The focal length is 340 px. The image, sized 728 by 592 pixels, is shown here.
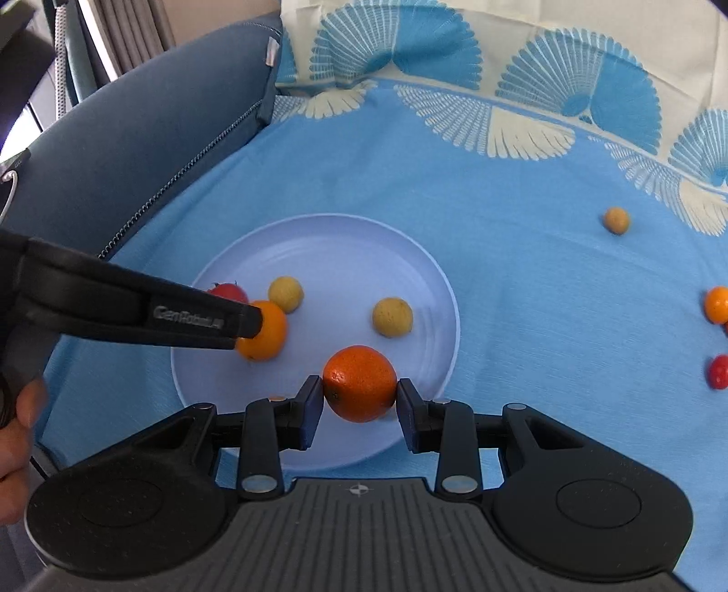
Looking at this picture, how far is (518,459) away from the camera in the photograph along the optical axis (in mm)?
68

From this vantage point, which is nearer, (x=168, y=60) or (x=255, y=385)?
(x=255, y=385)

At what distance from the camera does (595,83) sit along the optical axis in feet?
1.025

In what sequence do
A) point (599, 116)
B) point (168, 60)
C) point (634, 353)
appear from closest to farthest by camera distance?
point (634, 353), point (168, 60), point (599, 116)

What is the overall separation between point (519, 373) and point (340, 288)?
139 millimetres

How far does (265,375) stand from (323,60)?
0.456m

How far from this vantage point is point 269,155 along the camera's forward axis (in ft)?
1.191

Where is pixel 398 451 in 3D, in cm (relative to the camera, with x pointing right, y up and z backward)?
(2.1, -8.3, -18.1)

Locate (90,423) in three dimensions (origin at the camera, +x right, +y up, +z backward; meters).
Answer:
(-0.210, -0.091, -0.191)

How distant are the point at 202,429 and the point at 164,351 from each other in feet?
0.595

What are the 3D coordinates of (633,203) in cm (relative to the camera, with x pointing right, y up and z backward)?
(31.1, 11.8, -28.4)

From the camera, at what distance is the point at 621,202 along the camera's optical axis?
0.940ft

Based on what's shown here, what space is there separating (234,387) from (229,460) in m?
0.055

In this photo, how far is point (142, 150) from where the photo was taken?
0.898ft

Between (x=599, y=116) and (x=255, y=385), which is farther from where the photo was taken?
(x=599, y=116)

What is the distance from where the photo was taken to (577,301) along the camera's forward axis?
230 mm

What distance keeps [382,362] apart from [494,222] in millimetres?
206

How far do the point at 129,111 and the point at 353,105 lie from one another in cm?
29.1

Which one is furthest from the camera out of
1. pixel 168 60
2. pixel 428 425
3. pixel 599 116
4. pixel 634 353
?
pixel 599 116

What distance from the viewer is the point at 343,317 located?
23.4 cm

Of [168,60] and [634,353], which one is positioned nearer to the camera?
[634,353]

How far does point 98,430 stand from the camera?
0.188 metres

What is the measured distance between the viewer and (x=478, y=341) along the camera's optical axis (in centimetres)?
22.2
